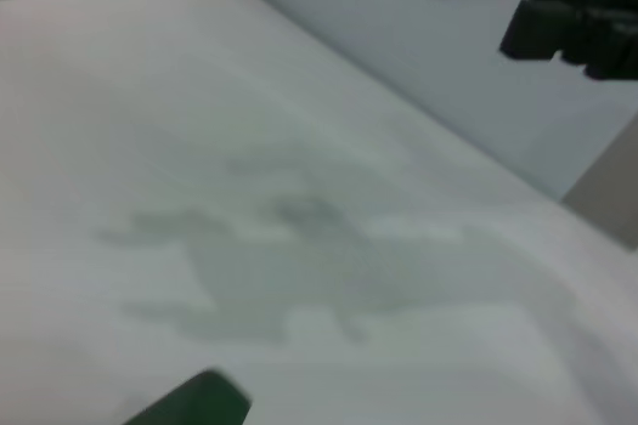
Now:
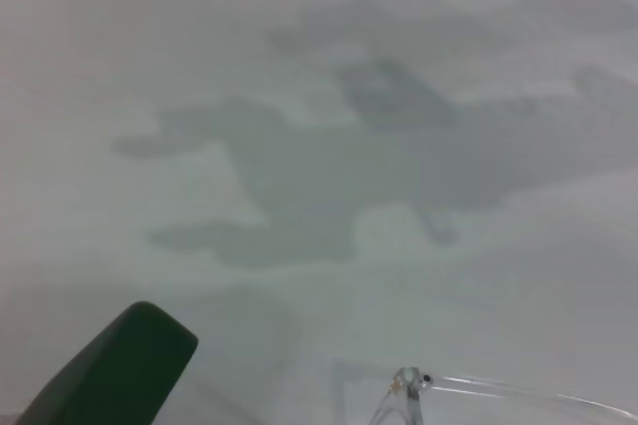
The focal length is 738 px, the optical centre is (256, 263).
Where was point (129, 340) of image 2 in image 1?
[207, 397]
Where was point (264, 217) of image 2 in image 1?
[246, 328]
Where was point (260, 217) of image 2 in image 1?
[244, 327]
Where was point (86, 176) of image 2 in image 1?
[107, 283]
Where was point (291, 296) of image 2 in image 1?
[270, 393]
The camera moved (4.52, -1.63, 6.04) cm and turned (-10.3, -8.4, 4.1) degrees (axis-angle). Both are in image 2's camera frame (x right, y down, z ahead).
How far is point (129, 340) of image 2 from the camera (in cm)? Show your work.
Match in image 1: (207, 397)
Lens distortion: small
Without the rotation = (207, 397) rotated by (10.3, 8.4, -4.1) degrees = (320, 262)
Parallax in x = 320 - 129 = 191 px
Pixels from centre = 320 - 256 = 64 px
Depth = (focal length · move right - pixels from centre · move ahead) / parallax = (738 · 4.52 - 64 · 6.04) / 191 = (3335.76 - 386.56) / 191 = 2949.2 / 191 = 15.4 cm
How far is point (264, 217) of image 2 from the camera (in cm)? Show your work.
Match in image 1: (246, 328)
Lens distortion: small
Without the rotation = (246, 328) rotated by (10.3, 8.4, -4.1) degrees = (355, 191)
Parallax in x = 355 - 264 = 91 px
Pixels from centre = 355 - 256 = 99 px
Depth = (focal length · move right - pixels from centre · move ahead) / parallax = (738 · 4.52 - 99 · 6.04) / 91 = (3335.76 - 597.96) / 91 = 2737.8 / 91 = 30.1 cm
